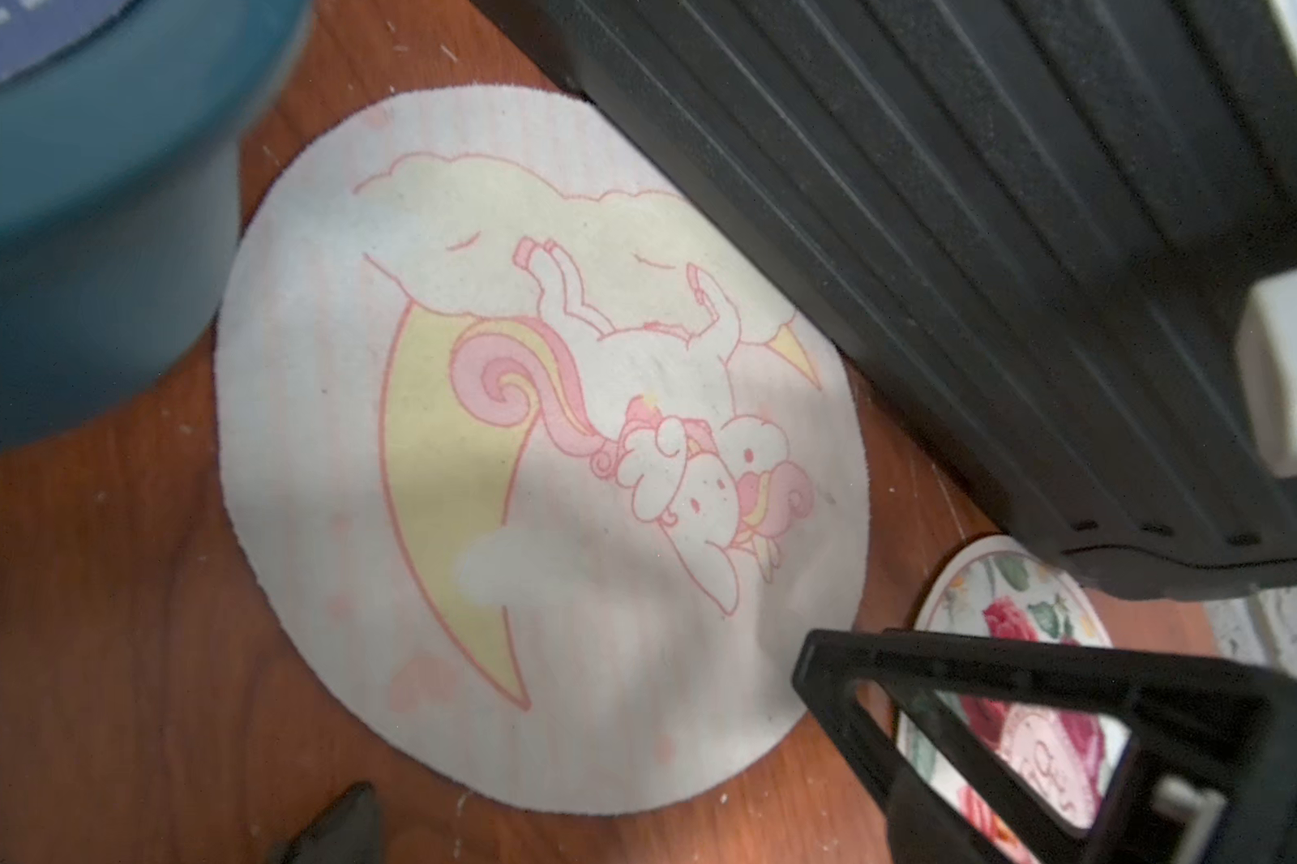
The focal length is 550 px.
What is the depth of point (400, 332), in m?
0.12
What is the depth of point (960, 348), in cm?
16.1
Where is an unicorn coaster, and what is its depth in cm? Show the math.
Pixel: (547, 457)
Endpoints: (261, 201), (792, 726)
Span in the image = √((792 - 261)² + (726 - 201)²) = 747 px
Actual span ≈ 17.1 cm
Depth = focal length · actual span / span in the image = 550 · 17.1 / 747 = 12.6 cm
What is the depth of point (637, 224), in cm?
16.0
